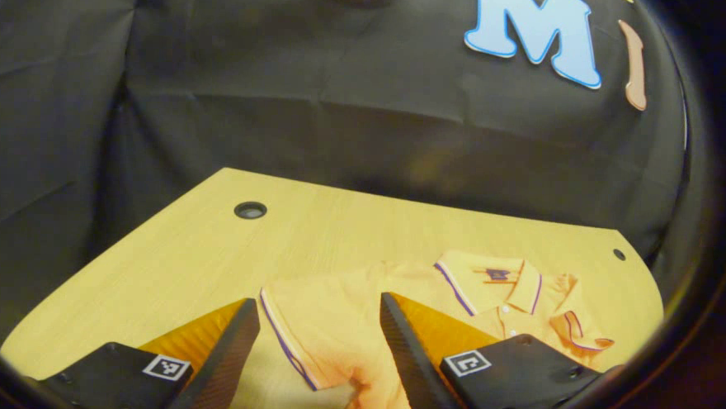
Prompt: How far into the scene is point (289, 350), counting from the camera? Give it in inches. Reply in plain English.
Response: About 8.1 inches.

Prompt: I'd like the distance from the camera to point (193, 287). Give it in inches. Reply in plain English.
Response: Point (193, 287) sits about 9.4 inches away.

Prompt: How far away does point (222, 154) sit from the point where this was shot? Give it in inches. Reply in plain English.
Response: It's about 22.9 inches away.

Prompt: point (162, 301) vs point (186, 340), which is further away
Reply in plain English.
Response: I think point (162, 301).

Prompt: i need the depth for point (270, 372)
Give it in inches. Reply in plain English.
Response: It's roughly 7.1 inches from the lens.

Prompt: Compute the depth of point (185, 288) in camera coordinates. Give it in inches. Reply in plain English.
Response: Maybe 9.2 inches.

